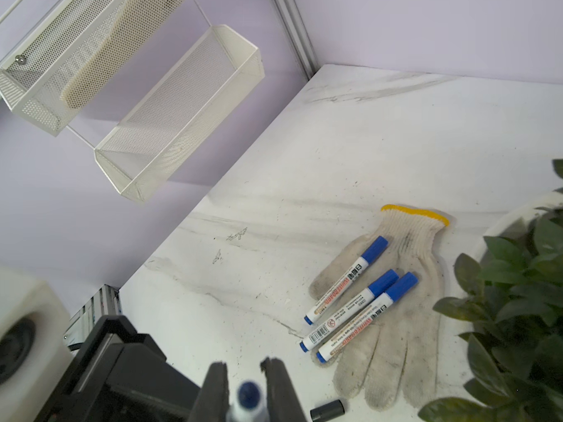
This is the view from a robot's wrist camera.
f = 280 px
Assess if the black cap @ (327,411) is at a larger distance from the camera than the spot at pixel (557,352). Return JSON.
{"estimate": true}
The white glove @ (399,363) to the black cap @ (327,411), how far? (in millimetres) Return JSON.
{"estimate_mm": 88}
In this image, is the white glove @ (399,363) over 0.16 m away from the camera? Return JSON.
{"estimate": true}
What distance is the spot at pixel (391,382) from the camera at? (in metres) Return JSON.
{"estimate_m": 0.294}
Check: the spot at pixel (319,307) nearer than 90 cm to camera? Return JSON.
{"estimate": true}
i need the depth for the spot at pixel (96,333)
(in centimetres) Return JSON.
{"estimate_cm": 12.9}
